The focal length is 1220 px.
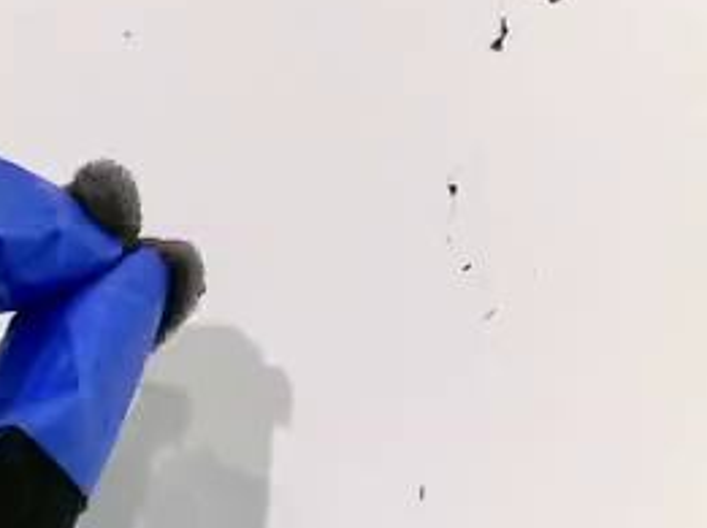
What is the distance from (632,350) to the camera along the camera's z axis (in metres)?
0.138

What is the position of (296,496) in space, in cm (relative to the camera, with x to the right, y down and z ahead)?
(-0.7, 2.8, 15.1)

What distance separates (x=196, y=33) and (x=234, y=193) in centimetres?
2.8

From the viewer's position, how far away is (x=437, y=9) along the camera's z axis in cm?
16.0

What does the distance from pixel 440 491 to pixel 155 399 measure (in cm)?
4.2

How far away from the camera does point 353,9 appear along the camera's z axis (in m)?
0.166

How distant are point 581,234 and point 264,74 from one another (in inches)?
2.04

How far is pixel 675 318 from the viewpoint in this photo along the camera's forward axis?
13.7 cm

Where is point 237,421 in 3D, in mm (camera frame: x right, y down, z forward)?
(-15, 20, 157)

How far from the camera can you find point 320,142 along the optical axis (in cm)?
16.3

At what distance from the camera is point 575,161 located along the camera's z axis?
14.7 centimetres

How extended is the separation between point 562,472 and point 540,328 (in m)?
0.016

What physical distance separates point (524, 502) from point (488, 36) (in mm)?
57

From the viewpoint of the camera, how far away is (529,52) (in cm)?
15.3

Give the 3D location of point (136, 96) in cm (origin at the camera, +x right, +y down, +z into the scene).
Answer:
(-3.2, -2.5, 17.9)

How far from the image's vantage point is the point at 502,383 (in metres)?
0.144

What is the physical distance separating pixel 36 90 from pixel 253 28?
0.130ft

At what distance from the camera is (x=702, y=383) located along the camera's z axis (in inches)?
5.29
